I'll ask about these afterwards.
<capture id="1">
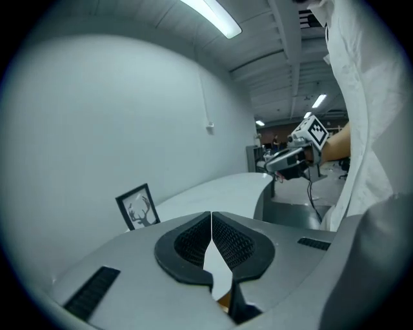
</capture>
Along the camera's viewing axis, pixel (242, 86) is 194.1 cm out.
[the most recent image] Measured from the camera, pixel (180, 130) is 78.1 cm away.
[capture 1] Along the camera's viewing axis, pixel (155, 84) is 59.2 cm out.
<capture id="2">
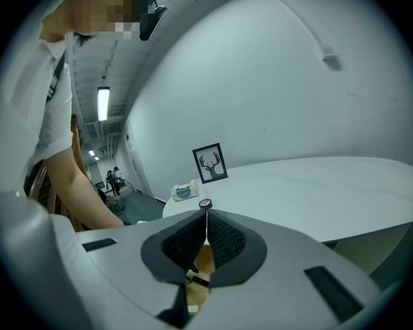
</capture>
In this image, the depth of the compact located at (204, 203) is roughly 36.6 cm.
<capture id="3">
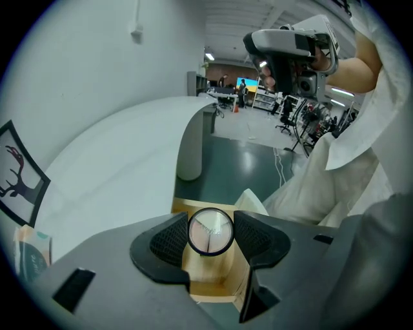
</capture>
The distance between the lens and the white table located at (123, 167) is 14.4 cm.
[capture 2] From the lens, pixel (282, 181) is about 36.0 cm away.
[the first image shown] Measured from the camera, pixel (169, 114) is 70.1 cm away.
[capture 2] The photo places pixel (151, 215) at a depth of 183.3 cm.
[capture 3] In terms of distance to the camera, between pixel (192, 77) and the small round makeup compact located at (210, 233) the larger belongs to pixel (192, 77).
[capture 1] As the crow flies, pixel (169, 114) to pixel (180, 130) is 16.6 cm.
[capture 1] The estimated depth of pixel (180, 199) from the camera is 65.9 cm.
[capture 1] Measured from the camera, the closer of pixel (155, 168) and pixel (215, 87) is pixel (155, 168).
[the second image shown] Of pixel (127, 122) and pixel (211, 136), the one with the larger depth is pixel (127, 122).
